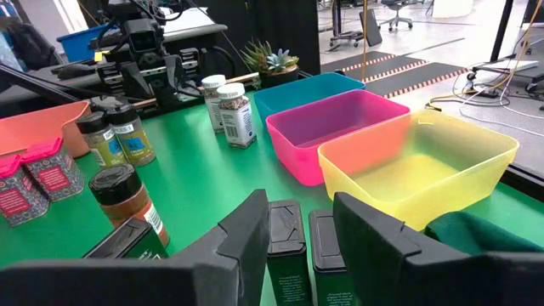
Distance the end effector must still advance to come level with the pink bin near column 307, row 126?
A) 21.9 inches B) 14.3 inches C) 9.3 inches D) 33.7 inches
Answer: B)
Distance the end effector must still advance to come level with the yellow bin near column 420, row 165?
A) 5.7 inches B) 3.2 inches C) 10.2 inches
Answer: C)
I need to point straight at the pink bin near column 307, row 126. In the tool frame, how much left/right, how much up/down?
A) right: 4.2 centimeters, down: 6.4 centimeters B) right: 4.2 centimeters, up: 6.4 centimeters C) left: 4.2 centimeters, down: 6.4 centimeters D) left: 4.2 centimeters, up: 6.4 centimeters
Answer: A)
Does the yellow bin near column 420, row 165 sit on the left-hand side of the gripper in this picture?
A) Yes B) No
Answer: B)
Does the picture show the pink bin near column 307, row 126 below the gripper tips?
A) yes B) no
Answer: B)
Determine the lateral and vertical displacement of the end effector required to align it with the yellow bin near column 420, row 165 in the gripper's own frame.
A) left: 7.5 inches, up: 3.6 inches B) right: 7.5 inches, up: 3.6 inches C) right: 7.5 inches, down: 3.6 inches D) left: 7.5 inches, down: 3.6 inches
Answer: C)
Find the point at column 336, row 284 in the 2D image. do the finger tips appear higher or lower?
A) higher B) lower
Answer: A)
